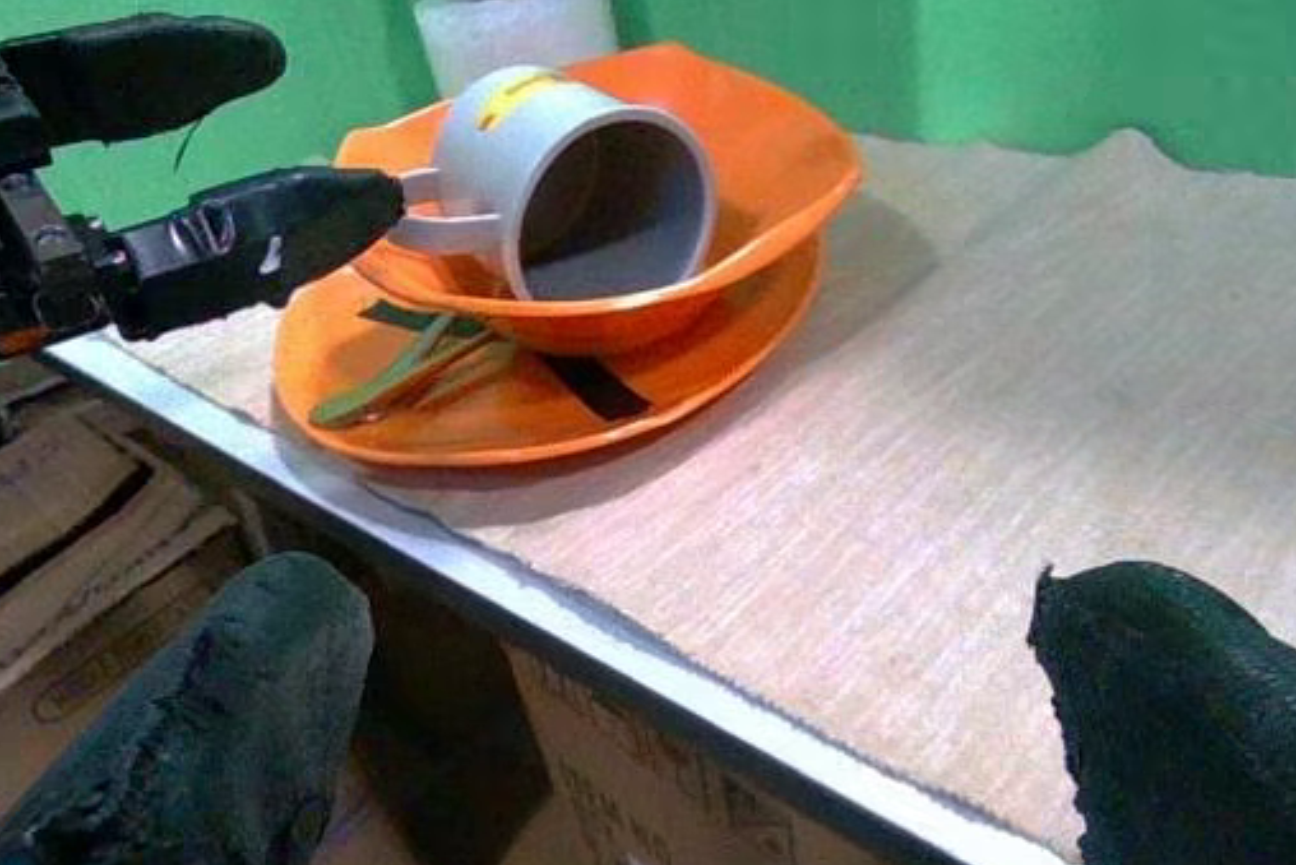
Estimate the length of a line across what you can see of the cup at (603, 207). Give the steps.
Physical size ≈ 10.1 cm
Opposite edges: (437, 151), (708, 243)
Apparent size = √((708 - 437)² + (243 - 151)²) = 286 px
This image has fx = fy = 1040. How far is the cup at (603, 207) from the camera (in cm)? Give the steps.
Depth = focal length · physical size / apparent size = 1040 · 10.1 / 286 = 36.7 cm
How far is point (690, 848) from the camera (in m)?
0.63
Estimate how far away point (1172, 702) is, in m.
0.08
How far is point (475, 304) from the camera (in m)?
0.33
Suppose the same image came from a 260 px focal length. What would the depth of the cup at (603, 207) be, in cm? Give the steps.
Depth = focal length · physical size / apparent size = 260 · 10.1 / 286 = 9.2 cm
